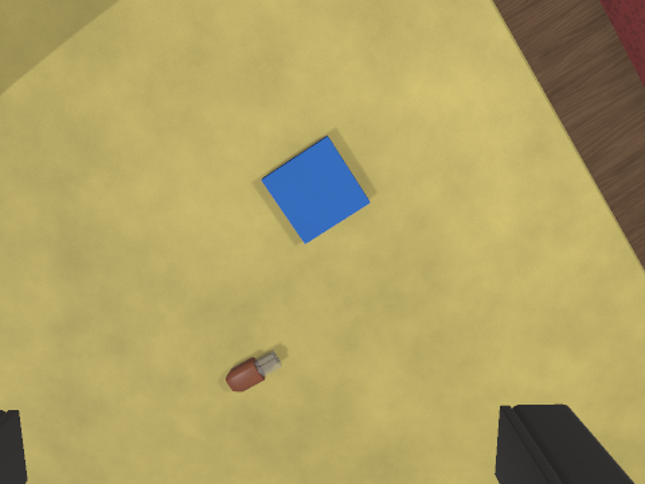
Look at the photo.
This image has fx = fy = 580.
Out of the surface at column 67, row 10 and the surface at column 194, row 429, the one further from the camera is the surface at column 194, row 429.
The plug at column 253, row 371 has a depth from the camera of 40.4 cm.
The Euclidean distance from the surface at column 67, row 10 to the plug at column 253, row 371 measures 25.7 cm.
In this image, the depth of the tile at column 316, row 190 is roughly 37.4 cm.
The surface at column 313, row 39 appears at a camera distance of 35.9 cm.
